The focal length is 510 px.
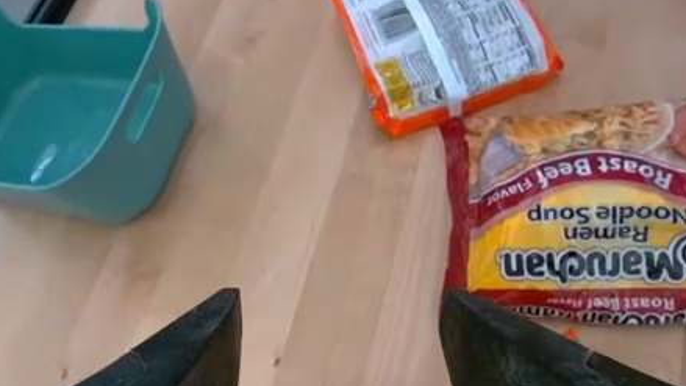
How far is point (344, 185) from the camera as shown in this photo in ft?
1.03

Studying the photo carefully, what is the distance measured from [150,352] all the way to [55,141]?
37.0 centimetres

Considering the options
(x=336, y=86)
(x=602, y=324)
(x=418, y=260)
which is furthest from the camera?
(x=336, y=86)

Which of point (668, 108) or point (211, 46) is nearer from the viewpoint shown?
point (668, 108)

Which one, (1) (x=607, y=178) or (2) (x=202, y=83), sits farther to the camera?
(2) (x=202, y=83)

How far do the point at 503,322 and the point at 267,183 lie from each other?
25.3 centimetres

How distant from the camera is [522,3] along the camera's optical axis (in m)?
0.32

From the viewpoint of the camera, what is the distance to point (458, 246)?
27.4 centimetres

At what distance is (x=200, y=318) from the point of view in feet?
0.28

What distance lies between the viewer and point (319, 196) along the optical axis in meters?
0.31

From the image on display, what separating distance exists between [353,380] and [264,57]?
24.2 centimetres

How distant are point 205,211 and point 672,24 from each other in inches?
12.11

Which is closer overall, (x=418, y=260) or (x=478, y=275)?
(x=478, y=275)

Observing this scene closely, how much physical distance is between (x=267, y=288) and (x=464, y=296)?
206 mm

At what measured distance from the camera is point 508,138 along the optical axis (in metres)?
0.27

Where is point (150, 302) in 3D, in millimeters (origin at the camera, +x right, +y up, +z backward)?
(-119, -68, -300)

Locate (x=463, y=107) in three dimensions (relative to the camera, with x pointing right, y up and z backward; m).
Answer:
(0.070, 0.050, -0.312)

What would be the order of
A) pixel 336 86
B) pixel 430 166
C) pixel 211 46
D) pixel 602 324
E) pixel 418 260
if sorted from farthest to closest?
pixel 211 46
pixel 336 86
pixel 430 166
pixel 418 260
pixel 602 324

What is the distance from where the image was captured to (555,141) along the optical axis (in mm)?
266

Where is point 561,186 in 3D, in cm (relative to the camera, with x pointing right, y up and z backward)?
(10.4, 0.2, -25.3)

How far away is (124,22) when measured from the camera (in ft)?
1.42

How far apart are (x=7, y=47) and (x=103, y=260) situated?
0.657 ft

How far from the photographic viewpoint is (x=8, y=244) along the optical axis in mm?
343
